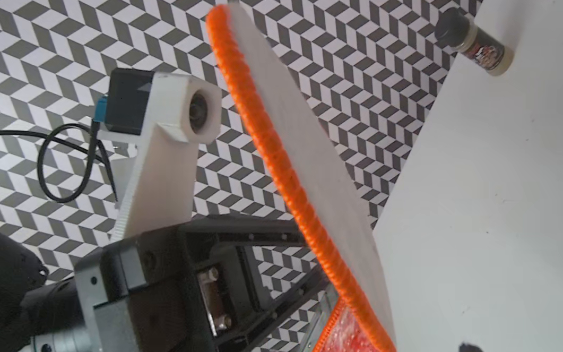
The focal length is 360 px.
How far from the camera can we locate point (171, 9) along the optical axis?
0.51 meters

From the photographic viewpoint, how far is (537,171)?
32.9cm

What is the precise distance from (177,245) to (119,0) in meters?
0.43

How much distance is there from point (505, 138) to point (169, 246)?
1.248ft

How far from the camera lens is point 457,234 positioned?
409 millimetres

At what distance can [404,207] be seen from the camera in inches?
20.87

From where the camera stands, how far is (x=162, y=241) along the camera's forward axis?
170mm

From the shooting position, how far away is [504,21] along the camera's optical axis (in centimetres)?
43.4

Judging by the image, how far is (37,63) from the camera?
51.1 cm

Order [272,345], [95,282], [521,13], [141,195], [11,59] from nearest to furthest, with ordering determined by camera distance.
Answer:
[95,282], [141,195], [521,13], [11,59], [272,345]

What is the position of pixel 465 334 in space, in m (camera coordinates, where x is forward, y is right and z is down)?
(0.362, 0.198, 0.159)

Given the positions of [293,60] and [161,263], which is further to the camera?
[293,60]

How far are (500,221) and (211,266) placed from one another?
1.057 feet

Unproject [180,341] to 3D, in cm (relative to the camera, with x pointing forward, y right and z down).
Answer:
(16.9, -4.2, 6.7)

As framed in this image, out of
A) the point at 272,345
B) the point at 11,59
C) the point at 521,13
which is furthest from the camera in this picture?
the point at 272,345

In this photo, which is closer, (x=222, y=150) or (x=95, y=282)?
(x=95, y=282)

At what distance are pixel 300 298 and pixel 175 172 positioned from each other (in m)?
0.09

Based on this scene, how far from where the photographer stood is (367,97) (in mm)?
593

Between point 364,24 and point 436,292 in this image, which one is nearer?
point 436,292

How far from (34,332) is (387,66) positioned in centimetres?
54.3

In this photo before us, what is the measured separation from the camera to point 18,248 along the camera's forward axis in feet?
0.71

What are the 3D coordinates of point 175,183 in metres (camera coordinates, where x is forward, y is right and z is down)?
(0.203, -0.054, 0.003)

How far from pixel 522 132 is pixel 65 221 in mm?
630
